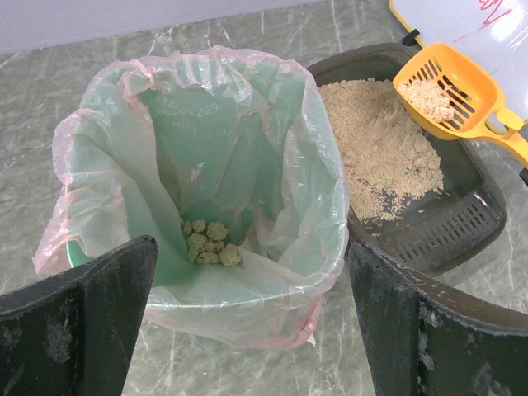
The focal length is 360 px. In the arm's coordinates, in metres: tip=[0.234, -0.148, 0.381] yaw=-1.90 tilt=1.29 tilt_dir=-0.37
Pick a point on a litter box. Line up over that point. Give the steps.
Litter box: pixel (451, 222)
Spot straight below the gripper: (234, 288)
Error right in the picture ≈ 0.308 m
Error up in the picture ≈ 0.126 m
Picture right, in the arm's axes = (cos(yaw), sin(yaw)) = (cos(-1.90), sin(-1.90)) = (-0.323, -0.946)
Picture up, in the arm's axes = (-sin(yaw), cos(yaw)) = (0.946, -0.323)
Move = error right × picture right + error up × picture up = 0.308 × (-0.323, -0.946) + 0.126 × (0.946, -0.323) = (0.020, -0.332) m
New position = tip + move = (0.234, -0.148) + (0.020, -0.332) = (0.254, -0.480) m
Length of the move = √(0.020² + (-0.332)²) = 0.333 m
Lined up before moving (within 0.02 m)? 0.333 ≥ 0.02, so no
